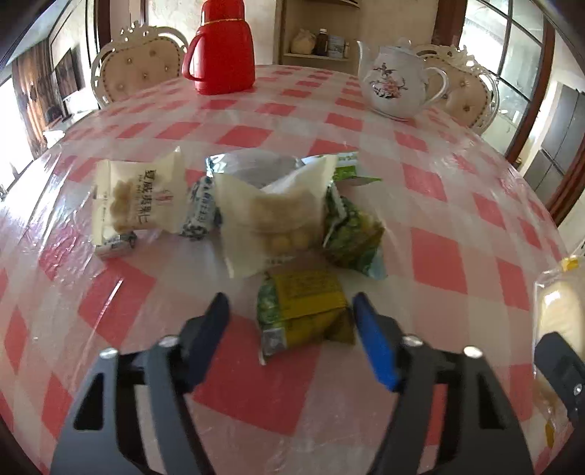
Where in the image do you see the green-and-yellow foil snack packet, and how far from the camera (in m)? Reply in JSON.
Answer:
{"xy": [305, 310], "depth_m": 0.105}

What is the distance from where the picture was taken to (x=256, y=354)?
4.27 inches

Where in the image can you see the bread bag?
(555,310)

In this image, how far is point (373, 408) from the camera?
3.56 inches

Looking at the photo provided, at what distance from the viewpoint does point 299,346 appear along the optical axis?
11.3cm

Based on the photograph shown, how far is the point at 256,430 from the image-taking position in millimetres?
82

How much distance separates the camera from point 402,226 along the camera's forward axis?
0.17 metres

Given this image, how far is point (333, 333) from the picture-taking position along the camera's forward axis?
10.9 cm

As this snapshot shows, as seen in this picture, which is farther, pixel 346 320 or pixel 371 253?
pixel 371 253

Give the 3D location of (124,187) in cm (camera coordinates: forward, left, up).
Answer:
(12.2, 11.7, 3.7)

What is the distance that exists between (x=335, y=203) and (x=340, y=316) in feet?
0.20

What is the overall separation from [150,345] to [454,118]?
0.84 meters

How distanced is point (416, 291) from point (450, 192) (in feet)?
0.53

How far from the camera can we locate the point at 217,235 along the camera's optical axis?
15.5cm

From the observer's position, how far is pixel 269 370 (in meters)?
0.10

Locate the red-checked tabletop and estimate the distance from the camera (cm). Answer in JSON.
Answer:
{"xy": [438, 255], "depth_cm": 15.8}

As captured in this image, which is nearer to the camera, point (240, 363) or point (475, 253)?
point (240, 363)

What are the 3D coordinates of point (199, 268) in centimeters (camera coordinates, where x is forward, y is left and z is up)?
(13.8, 6.1, -1.8)

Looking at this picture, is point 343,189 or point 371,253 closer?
point 371,253

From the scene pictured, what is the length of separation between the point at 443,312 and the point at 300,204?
0.12 m
